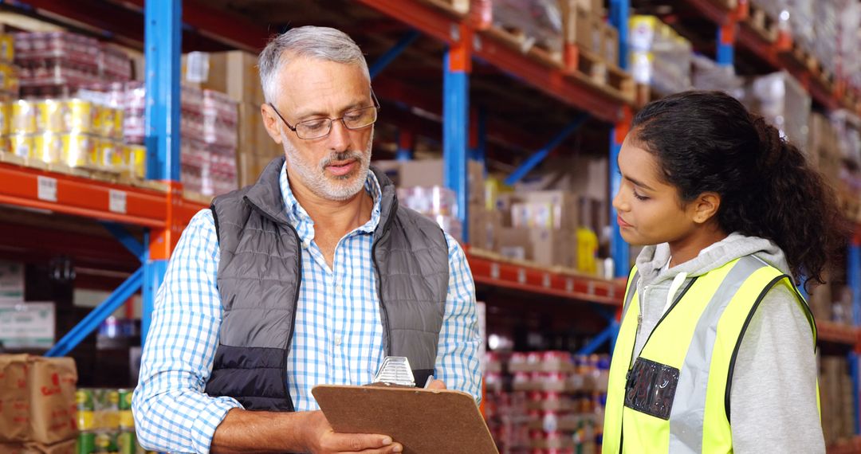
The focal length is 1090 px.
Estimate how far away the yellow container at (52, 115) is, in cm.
385.5
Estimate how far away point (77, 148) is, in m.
3.785
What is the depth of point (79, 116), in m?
3.838
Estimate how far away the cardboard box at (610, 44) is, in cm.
770.3
